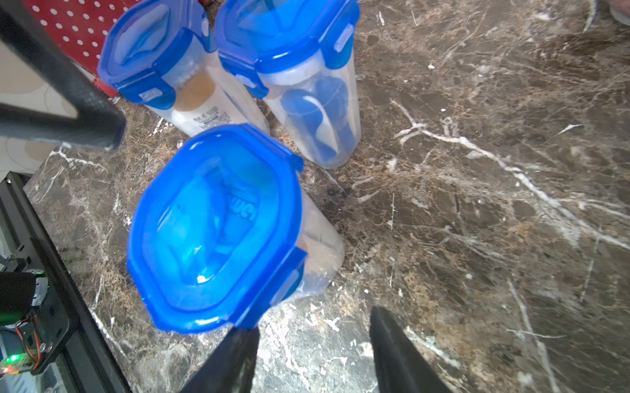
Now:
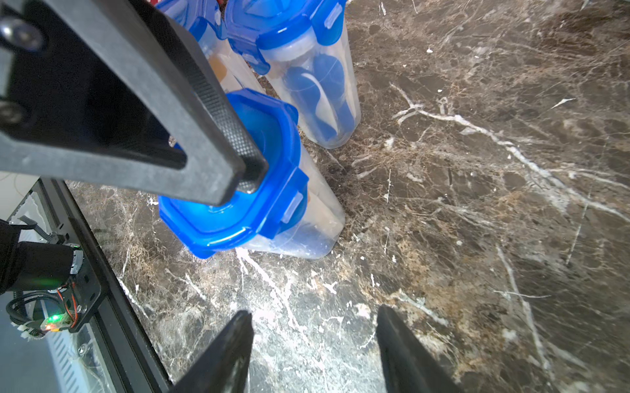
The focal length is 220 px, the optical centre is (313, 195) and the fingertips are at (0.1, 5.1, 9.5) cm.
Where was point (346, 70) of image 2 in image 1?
[350, 91]
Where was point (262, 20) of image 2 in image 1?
[259, 38]
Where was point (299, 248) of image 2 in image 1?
[296, 294]
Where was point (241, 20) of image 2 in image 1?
[234, 37]
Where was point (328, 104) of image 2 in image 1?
[330, 127]
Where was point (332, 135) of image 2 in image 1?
[332, 156]
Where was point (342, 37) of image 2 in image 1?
[350, 59]
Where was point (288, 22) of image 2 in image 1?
[293, 45]
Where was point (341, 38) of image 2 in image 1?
[349, 60]
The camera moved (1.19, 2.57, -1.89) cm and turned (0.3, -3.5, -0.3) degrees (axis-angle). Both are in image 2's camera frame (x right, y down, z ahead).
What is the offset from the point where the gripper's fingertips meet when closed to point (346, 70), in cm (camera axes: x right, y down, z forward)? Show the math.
Match in image 1: (350, 91)
Lens distortion: small, but non-square pixels can throw off triangulation
Depth by eye ≈ 19.1 cm
Right of the camera ≈ 2.9 cm
Down from the camera ≈ -10.1 cm
Offset = (right, down, depth) - fingertips = (2.9, -10.1, 19.1) - (0.1, 5.1, 9.5) = (2.8, -15.2, 9.6) cm
Between the fingers? no
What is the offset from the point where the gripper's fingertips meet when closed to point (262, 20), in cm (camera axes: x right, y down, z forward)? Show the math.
Match in image 1: (259, 38)
Lens distortion: small, but non-square pixels can throw off triangulation
Depth by eye ≈ 14.3 cm
Right of the camera ≈ -3.4 cm
Down from the camera ≈ -10.6 cm
Offset = (right, down, depth) - fingertips = (-3.4, -10.6, 14.3) - (0.1, 5.1, 9.5) = (-3.5, -15.7, 4.8) cm
Between the fingers? no
